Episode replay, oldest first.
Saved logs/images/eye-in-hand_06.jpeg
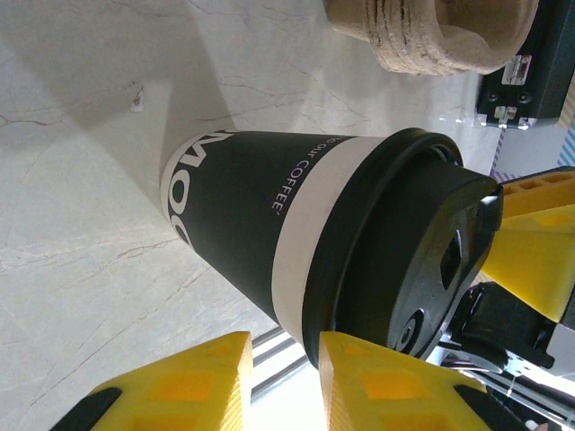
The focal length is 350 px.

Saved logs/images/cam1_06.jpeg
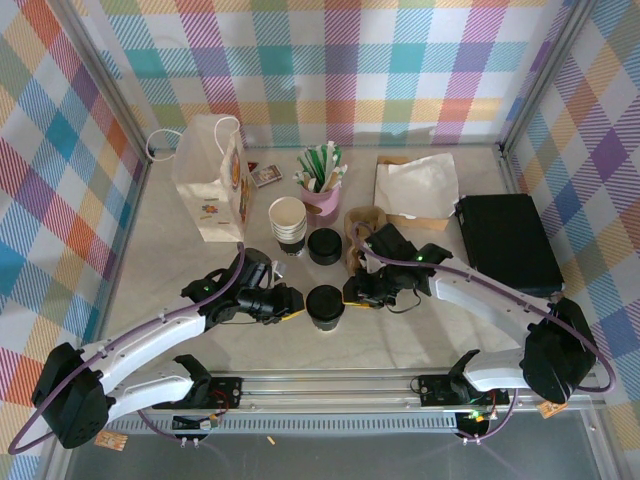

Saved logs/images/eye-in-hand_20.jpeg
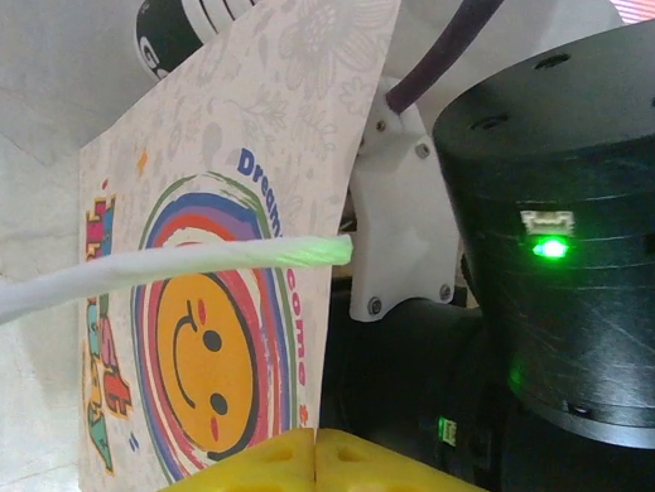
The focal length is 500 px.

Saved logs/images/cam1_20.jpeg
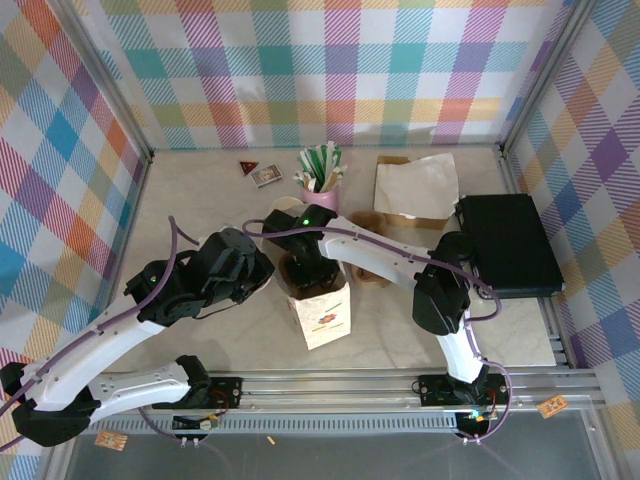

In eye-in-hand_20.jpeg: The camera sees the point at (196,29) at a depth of 25 centimeters.
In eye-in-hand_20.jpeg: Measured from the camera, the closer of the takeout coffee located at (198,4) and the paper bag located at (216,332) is the paper bag.
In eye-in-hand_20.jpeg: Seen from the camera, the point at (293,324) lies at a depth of 11 centimeters.
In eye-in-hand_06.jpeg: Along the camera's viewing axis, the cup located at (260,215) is 11 centimeters out.
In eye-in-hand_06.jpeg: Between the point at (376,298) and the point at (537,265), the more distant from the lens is the point at (537,265).
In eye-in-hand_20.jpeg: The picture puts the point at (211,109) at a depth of 15 centimeters.
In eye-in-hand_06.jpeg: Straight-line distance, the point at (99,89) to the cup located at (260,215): 9 centimeters.
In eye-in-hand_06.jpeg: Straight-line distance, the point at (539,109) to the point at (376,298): 44 centimeters.
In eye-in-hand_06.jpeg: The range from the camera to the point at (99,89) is 14 centimeters.
